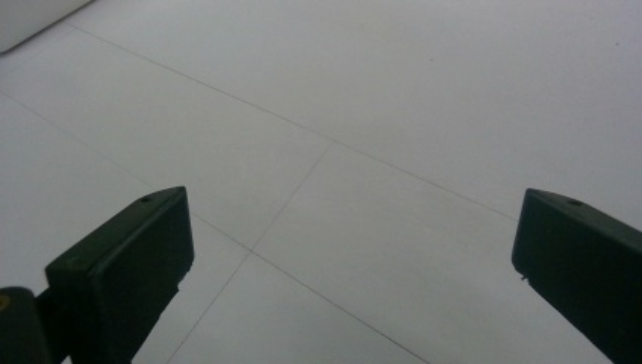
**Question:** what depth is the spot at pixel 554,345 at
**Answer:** About 154 mm.

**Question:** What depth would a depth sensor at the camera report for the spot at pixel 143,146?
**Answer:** Maybe 242 mm.

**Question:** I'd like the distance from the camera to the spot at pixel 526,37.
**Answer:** It's 267 mm away.

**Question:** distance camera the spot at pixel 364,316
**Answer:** Maybe 168 mm.

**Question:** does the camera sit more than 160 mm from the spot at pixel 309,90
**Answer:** Yep.

